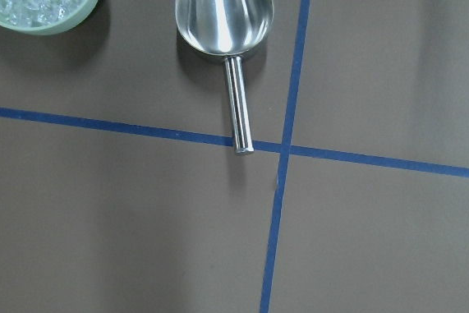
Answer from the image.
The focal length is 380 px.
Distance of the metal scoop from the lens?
15.2 inches.

